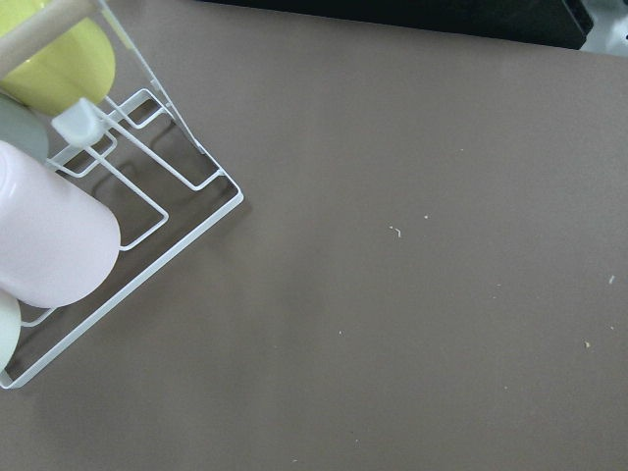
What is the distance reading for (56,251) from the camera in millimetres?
238

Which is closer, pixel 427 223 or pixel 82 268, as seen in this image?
pixel 82 268

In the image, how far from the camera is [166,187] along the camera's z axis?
1.235 feet

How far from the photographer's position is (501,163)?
375mm

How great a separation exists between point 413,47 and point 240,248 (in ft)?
0.769

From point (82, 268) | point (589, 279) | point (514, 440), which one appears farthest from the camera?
point (589, 279)

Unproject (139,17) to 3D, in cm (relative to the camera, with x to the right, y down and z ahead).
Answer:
(-16.2, -20.5, 42.2)

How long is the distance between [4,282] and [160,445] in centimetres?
16.2

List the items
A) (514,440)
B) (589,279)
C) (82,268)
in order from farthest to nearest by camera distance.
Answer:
(589,279) → (514,440) → (82,268)

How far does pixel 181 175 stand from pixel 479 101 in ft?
0.842

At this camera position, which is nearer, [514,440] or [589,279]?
[514,440]

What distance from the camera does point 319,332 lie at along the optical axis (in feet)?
1.127

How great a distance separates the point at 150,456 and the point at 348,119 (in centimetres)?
30.2

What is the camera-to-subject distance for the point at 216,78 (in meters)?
0.403

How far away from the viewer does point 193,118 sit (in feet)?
1.288

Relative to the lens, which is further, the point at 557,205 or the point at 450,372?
the point at 557,205

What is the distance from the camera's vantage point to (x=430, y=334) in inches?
13.42

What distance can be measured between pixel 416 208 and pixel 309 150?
3.95 inches

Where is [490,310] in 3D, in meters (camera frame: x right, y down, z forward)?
(0.132, 0.055, 0.344)

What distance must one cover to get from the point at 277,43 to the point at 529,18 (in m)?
0.216

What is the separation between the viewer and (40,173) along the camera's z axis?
227 millimetres

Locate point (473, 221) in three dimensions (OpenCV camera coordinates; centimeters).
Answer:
(12.6, -1.3, 36.2)

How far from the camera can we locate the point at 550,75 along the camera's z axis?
15.52 inches
